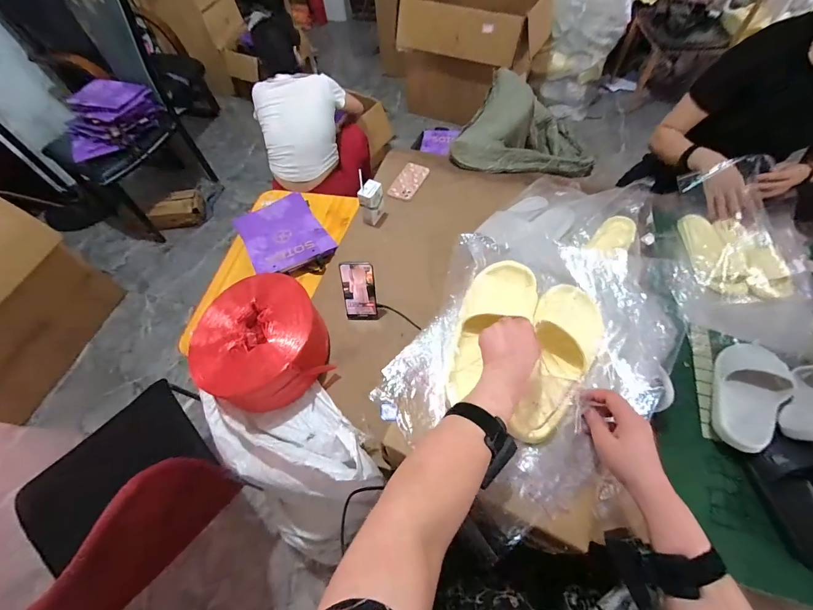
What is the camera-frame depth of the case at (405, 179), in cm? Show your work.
Edge pixels: (420, 165), (396, 198)
True span parallel to the image plane ≈ 13.2 cm
Span in pixels = √((420 − 396)² + (198 − 165)²) = 41 px
Focal length ≈ 350 px
Depth = focal length × true span ÷ span in pixels = 350 × 13.2 ÷ 41 = 112.7 cm
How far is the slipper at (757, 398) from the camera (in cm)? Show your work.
Edge pixels: (752, 344), (752, 454)
True span parallel to the image plane ≈ 22.6 cm
Span in pixels = 454 − 344 = 110 px
Depth = focal length × true span ÷ span in pixels = 350 × 22.6 ÷ 110 = 71.9 cm
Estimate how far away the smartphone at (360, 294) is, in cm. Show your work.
Edge pixels: (355, 262), (362, 319)
True span parallel to the image plane ≈ 13.5 cm
Span in pixels = √((362 − 355)² + (319 − 262)²) = 57 px
Depth = focal length × true span ÷ span in pixels = 350 × 13.5 ÷ 57 = 82.9 cm
